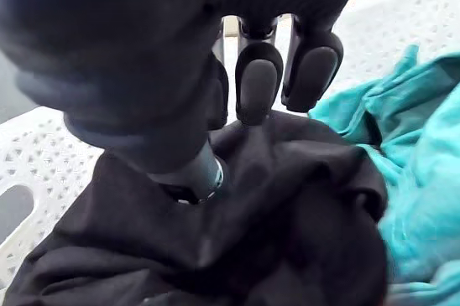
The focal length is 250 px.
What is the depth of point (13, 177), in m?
0.177
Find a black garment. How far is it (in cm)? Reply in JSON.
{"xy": [94, 270], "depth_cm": 10.4}
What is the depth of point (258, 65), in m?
0.085
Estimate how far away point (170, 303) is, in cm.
8.3
